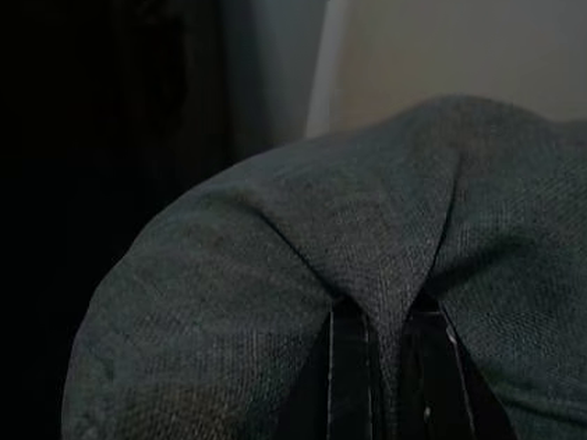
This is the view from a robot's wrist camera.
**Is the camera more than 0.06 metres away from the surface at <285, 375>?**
Yep.

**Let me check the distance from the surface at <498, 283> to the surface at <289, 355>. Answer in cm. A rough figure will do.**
4 centimetres.

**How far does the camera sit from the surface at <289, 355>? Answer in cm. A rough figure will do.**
9 centimetres.

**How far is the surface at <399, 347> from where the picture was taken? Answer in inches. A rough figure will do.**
4 inches.

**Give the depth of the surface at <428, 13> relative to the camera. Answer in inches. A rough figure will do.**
18 inches.

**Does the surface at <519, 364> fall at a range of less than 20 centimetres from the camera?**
Yep.

